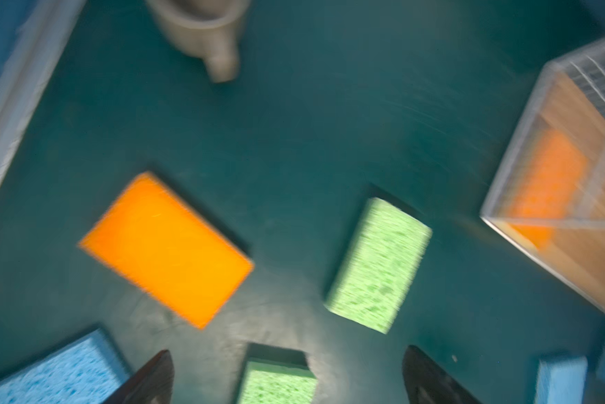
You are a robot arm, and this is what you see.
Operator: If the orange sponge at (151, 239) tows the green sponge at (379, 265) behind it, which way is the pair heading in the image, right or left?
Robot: left
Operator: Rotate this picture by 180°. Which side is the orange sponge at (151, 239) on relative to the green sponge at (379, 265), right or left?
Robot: right
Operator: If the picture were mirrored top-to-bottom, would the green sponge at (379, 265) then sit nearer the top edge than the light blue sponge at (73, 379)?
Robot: no
